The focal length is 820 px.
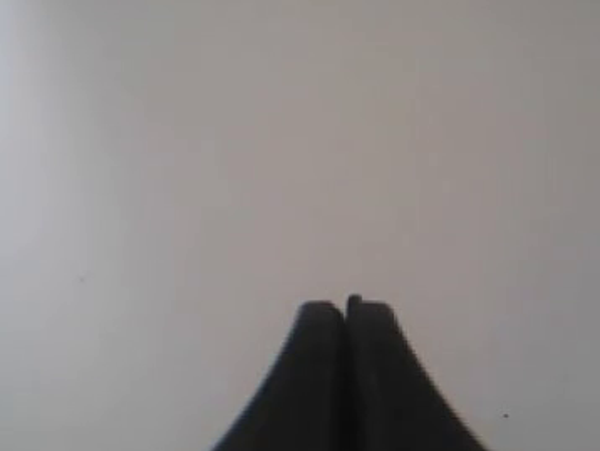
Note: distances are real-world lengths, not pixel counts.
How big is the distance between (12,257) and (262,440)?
23.5 cm

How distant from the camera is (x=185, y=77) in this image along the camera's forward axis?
36.3 cm

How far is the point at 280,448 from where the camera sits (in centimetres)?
8.1

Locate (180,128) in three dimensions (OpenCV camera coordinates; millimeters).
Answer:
(-50, -40, 341)

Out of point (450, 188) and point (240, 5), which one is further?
point (240, 5)

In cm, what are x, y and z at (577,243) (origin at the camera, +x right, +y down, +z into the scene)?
(9.8, 0.6, 29.0)

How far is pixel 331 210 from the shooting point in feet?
1.003

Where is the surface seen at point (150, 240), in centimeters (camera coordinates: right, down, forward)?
(-5.4, 0.5, 30.0)

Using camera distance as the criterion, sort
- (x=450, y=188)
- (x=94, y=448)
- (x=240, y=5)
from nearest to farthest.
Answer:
(x=94, y=448), (x=450, y=188), (x=240, y=5)

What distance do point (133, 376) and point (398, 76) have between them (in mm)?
173

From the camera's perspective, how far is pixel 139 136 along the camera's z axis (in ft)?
1.109

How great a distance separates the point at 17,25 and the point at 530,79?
242mm

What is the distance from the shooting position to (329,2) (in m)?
0.398

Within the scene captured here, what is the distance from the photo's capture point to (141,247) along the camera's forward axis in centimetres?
29.8

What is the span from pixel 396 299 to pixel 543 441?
0.209ft

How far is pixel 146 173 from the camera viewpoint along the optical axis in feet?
1.061

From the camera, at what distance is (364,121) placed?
1.110 ft

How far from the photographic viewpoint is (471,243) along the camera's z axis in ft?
0.959

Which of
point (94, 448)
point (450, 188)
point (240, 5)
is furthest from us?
point (240, 5)

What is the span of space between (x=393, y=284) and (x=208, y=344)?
6.4 centimetres

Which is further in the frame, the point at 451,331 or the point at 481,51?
the point at 481,51

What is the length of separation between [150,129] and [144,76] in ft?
0.121

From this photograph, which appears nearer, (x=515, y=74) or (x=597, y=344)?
(x=597, y=344)
